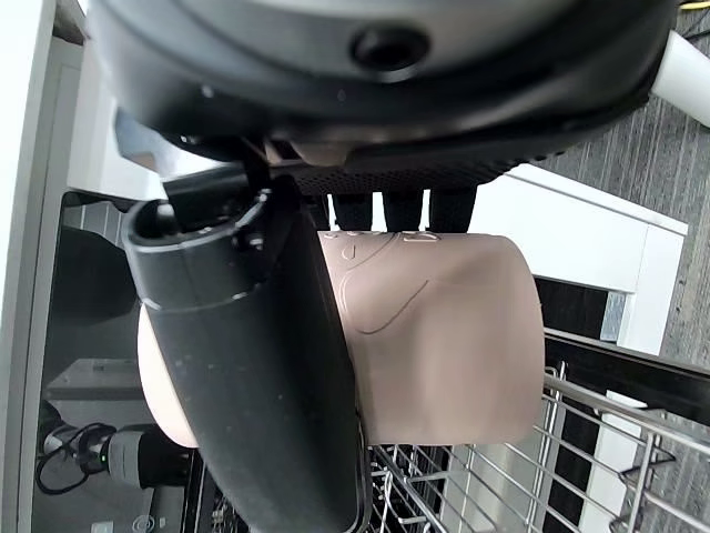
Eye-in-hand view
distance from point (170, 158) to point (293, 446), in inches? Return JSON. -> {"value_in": 2.4}
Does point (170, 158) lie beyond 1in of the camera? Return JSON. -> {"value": true}
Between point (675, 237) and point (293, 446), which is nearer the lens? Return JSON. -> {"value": "point (293, 446)"}
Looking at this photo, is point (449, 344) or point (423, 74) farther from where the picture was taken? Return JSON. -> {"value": "point (449, 344)"}
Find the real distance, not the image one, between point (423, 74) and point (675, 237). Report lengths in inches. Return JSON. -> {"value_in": 23.9}
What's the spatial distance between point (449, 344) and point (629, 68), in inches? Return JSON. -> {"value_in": 2.7}
